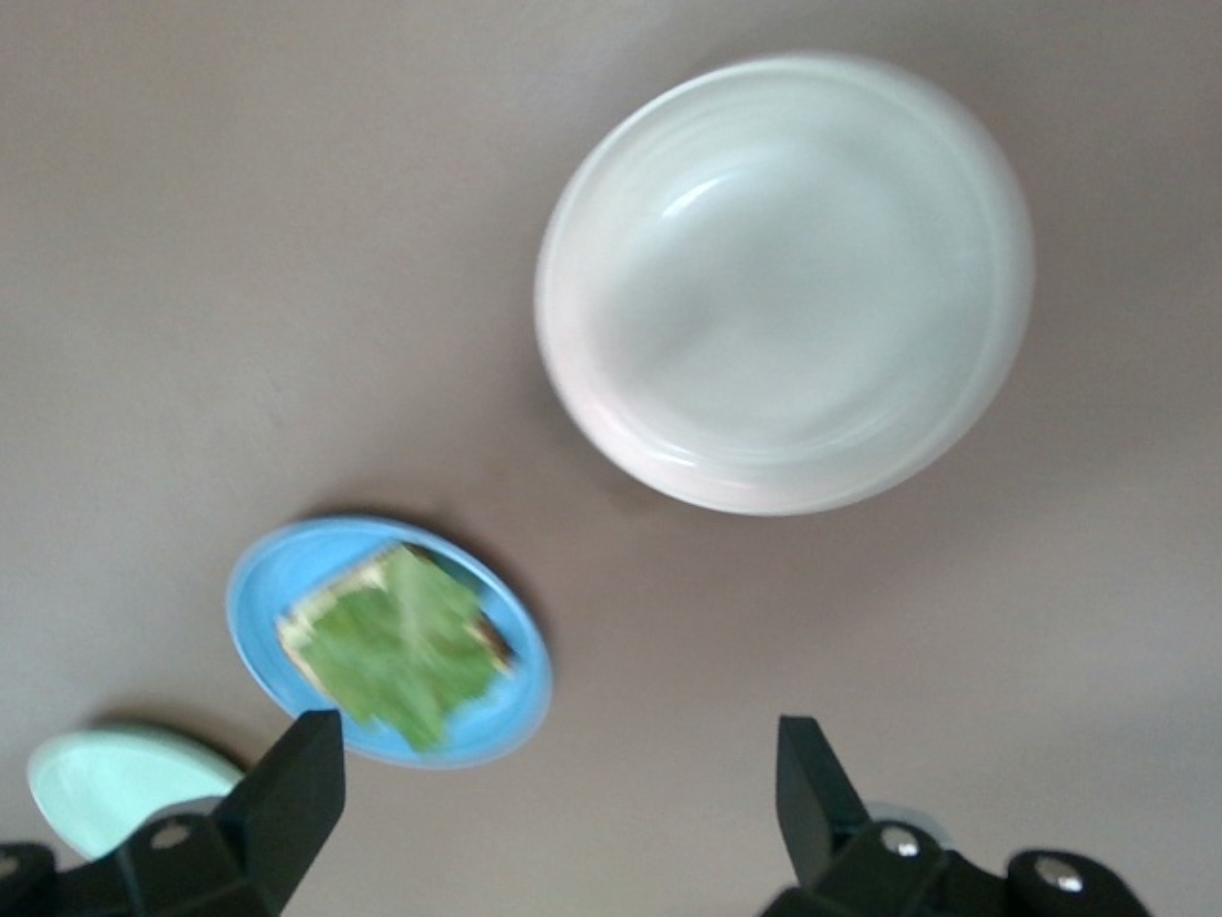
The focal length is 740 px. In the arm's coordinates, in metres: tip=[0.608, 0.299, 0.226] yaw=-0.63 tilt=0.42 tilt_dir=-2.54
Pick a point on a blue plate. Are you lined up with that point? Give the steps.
Blue plate: at (298, 558)
Spot straight below the gripper: (653, 368)
Error right in the image ~ -0.207 m
Error up in the image ~ -0.127 m
Image right, in the arm's axes = (cos(yaw), sin(yaw)) = (cos(-0.63), sin(-0.63)) = (0.808, -0.589)
Image up, in the arm's axes = (-sin(yaw), cos(yaw)) = (0.589, 0.808)
Move = error right * image right + error up * image up = -0.207 * (0.808, -0.589) + (-0.127) * (0.589, 0.808) = (-0.242, 0.019) m
Goal = tip + move = (0.608, 0.299) + (-0.242, 0.019) = (0.366, 0.318) m
Length of the move = sqrt((-0.242)**2 + 0.019**2) = 0.243 m
Lined up (within 0.02 m)? 0.243 >= 0.02, so no
